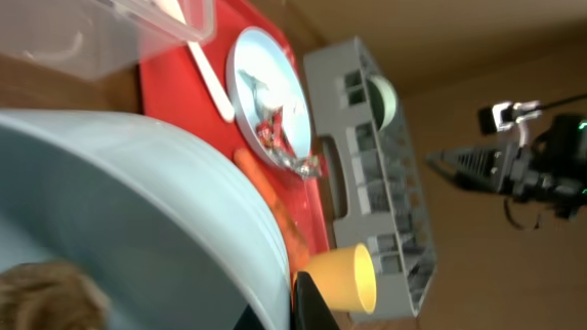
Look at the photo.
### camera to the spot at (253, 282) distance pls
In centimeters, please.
6.6

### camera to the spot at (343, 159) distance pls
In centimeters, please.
57.0

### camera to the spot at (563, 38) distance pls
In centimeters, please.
91.6

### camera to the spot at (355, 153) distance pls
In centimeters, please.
56.6

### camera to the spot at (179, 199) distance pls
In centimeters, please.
6.8

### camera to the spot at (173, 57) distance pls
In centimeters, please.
30.5

